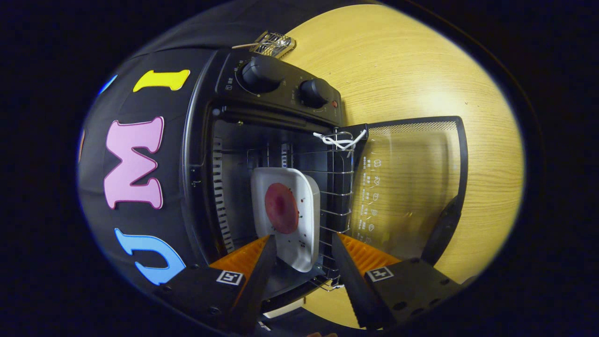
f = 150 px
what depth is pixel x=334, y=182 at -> 17.6 cm
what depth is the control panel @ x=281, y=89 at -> 11.8 cm
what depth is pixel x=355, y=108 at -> 20.7 cm
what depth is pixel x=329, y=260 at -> 18.5 cm
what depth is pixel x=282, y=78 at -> 10.4 cm
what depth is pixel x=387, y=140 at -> 17.6 cm
